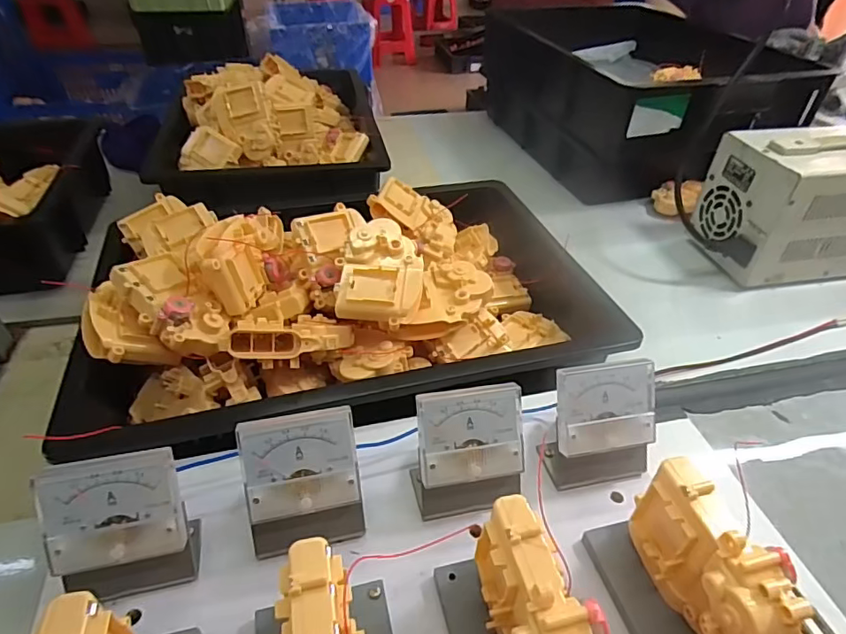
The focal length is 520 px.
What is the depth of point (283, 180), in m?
0.75
